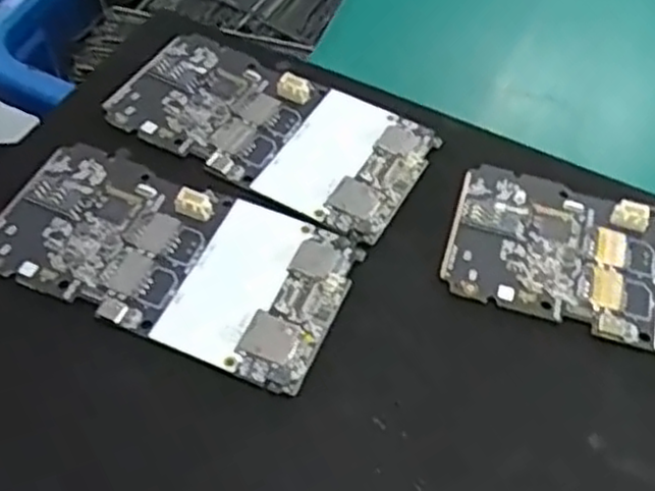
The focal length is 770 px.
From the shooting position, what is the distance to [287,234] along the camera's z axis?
0.288m

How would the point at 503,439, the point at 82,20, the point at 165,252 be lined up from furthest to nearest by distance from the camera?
the point at 82,20 > the point at 165,252 > the point at 503,439

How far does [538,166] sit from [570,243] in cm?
4.1

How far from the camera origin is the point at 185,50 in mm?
347

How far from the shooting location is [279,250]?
285mm

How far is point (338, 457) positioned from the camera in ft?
0.815

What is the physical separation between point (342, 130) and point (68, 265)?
121 millimetres

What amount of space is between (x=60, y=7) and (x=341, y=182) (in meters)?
0.468

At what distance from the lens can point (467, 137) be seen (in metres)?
0.326

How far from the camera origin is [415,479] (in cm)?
24.4

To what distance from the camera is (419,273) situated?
0.936 ft

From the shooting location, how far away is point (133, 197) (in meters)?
0.296

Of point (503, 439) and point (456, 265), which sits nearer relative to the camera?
point (503, 439)

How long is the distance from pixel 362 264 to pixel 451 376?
0.174 feet

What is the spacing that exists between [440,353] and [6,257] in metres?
0.160

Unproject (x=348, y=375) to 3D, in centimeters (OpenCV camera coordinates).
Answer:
(0.7, 4.4, 26.0)

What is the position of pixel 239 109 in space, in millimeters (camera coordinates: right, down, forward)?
(-37, -57, 325)

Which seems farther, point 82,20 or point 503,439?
point 82,20

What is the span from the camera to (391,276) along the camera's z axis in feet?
0.930

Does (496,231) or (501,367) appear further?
(496,231)

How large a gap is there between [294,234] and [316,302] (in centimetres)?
3.1

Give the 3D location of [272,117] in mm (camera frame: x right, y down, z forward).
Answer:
(-23, -54, 324)

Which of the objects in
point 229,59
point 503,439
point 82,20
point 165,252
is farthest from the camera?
point 82,20
